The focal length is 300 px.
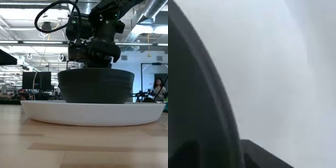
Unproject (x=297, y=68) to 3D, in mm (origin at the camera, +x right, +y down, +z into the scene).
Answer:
(20, -7, 144)

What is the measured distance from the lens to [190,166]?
0.262 ft

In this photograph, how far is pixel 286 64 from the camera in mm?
144

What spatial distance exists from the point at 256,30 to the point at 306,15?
2.2cm

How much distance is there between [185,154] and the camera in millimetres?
88

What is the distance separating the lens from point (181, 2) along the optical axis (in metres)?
0.14

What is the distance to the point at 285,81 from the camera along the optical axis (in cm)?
14.5

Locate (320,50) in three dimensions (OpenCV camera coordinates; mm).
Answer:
(29, -14, 141)

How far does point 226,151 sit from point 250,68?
0.07m

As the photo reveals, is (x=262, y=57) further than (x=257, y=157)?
Yes

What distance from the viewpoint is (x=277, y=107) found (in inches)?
5.73

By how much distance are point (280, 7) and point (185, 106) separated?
0.210ft

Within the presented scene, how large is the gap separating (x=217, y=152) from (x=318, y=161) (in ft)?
0.25

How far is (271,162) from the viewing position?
0.09 m

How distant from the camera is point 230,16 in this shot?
0.470 feet

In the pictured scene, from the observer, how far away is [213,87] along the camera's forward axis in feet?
0.24

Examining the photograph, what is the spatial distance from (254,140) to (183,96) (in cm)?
4.9

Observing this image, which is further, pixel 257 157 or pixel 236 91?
pixel 236 91

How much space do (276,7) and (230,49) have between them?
27mm

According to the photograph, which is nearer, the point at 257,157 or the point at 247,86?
the point at 257,157

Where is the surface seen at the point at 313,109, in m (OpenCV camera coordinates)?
(0.027, 0.012, 0.144)
